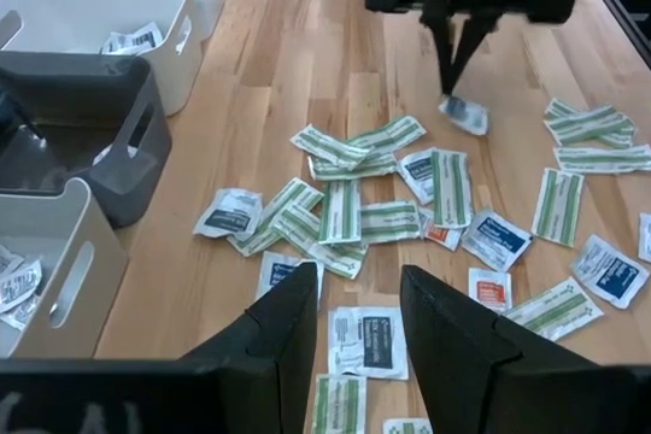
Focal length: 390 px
In the photo, do the fingertips sit to the right or to the left of the green-and-white strip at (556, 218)?
Left.
Could you check whether the white bin at (52, 228) is right or left of the gripper in this image?
Left.
The white bin at (52, 228) is fixed in place; which horizontal direction should the white packet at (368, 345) be shifted to reach it?
Left.
Vertically in the image, from the white packet to the white bin at (52, 228): up or down?
Up.
